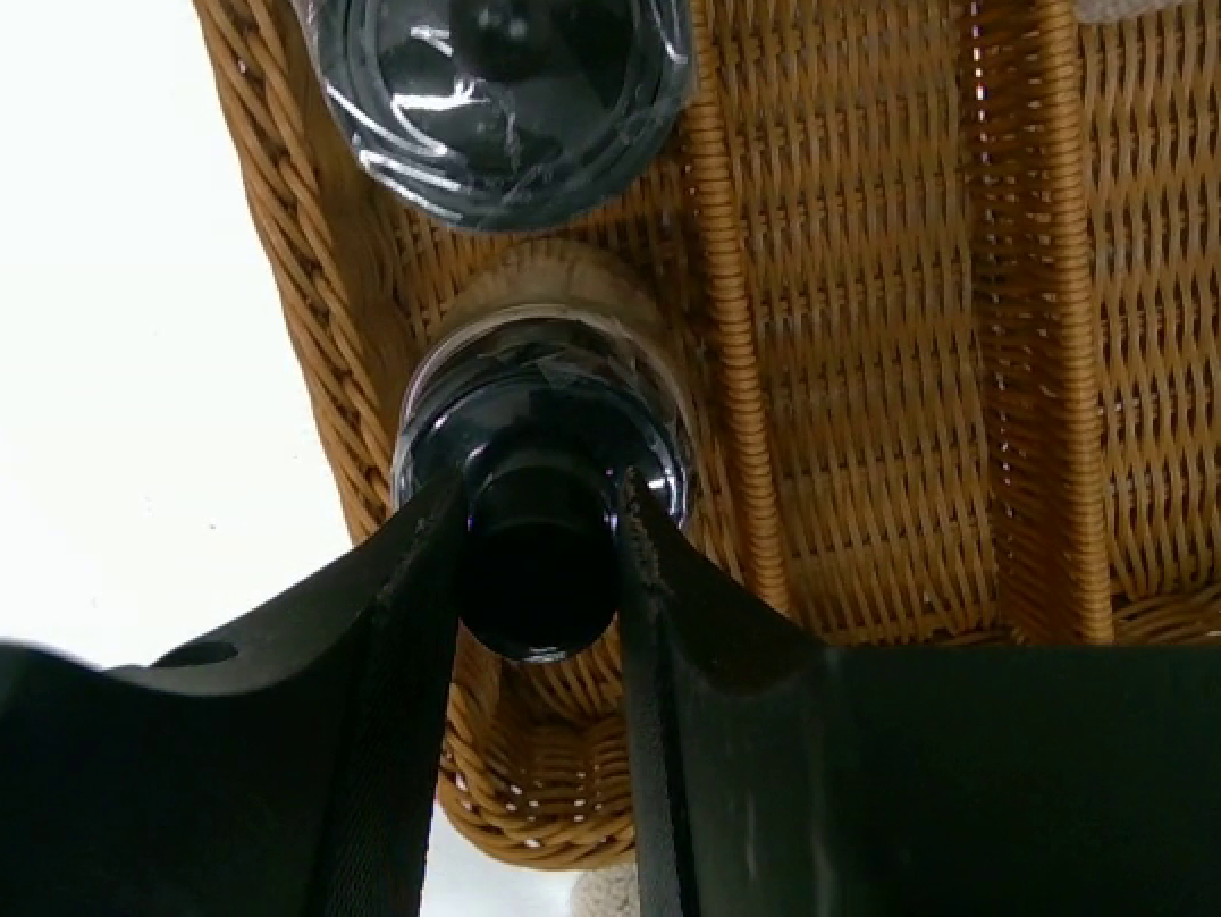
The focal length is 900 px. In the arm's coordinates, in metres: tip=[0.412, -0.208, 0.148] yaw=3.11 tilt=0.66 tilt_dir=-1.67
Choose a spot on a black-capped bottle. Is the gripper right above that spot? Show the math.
Black-capped bottle: pixel (541, 423)
Spot straight below the gripper: (538, 480)
Gap right in the image ≈ 0.000 m
Gap up in the image ≈ 0.008 m
Image right, in the arm's axes = (cos(yaw), sin(yaw)) = (cos(3.11), sin(3.11)) = (-1.000, 0.032)
Image up, in the arm's axes = (-sin(yaw), cos(yaw)) = (-0.032, -1.000)
Move = gap right × image right + gap up × image up = 0.000 × (-1.000, 0.032) + 0.008 × (-0.032, -1.000) = (0.000, -0.008) m
New position = tip + move = (0.412, -0.208) + (0.000, -0.008) = (0.412, -0.216) m
Length of the move = √(0.000² + (-0.008)²) = 0.008 m
Lined up (within 0.02 m)? 0.008 < 0.02, so yes
